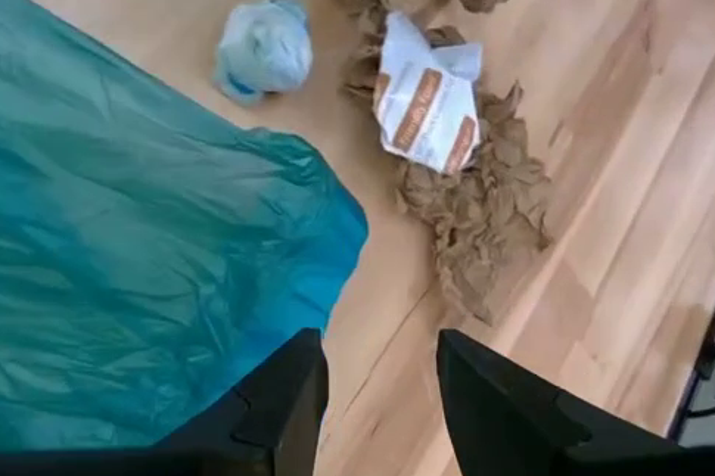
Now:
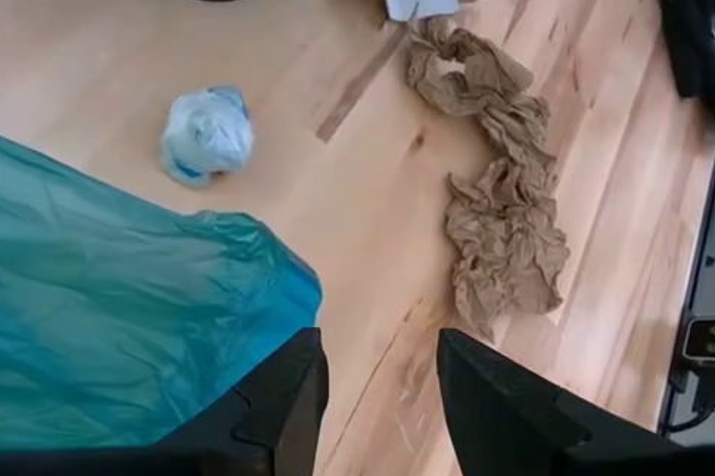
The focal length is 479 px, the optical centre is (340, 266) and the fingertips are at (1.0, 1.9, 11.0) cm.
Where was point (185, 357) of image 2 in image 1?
[225, 278]
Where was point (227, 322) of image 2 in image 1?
[274, 245]
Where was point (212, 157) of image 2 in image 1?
[269, 73]
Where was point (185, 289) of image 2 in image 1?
[234, 206]
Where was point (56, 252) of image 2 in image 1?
[109, 150]
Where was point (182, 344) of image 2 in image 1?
[223, 264]
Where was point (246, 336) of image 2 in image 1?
[291, 263]
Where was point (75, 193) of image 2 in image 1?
[132, 90]
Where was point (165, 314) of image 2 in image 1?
[211, 231]
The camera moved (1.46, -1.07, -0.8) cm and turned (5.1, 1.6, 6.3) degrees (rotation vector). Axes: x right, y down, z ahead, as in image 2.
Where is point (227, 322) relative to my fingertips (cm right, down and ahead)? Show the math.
Same point in image 1: (274, 245)
Lens distortion: small
Corrected for the turn = (274, 245) rotated by (-5.1, -1.6, -6.3) degrees = (261, 296)
Parallax in x = 261 - 227 = 34 px
Pixels from centre = 261 - 340 = -79 px
Depth = (focal length * move right - pixels from centre * move ahead) / parallax = (479 * 1.46 - (-79) * (-0.8)) / 34 = (699.34 - 63.2) / 34 = 636.14 / 34 = 18.7 cm
Right of the camera = (x - centre x) * depth / focal length = (227 - 340) * 18.7 / 479 = -4.4 cm
Down from the camera = (y - centre y) * depth / focal length = (322 - 266) * 18.7 / 479 = 2.2 cm
From the fingertips = (right, down, depth) - fingertips = (-4.4, 2.2, 18.7) - (1.0, 1.9, 11.0) = (-5.4, 0.3, 7.7) cm
Between the fingers? no
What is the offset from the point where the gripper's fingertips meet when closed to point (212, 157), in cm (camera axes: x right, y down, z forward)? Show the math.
Same point in image 1: (269, 73)
Lens distortion: small
Corrected for the turn = (269, 73) rotated by (-5.1, -1.6, -6.3) degrees = (240, 129)
Parallax in x = 240 - 212 = 28 px
Pixels from centre = 240 - 340 = -100 px
Depth = (focal length * move right - pixels from centre * move ahead) / parallax = (479 * 1.46 - (-100) * (-0.8)) / 28 = (699.34 - 80) / 28 = 619.34 / 28 = 22.1 cm
Right of the camera = (x - centre x) * depth / focal length = (212 - 340) * 22.1 / 479 = -5.9 cm
Down from the camera = (y - centre y) * depth / focal length = (157 - 266) * 22.1 / 479 = -5.0 cm
From the fingertips = (right, down, depth) - fingertips = (-5.9, -5.0, 22.1) - (1.0, 1.9, 11.0) = (-6.9, -6.9, 11.1) cm
Between the fingers? no
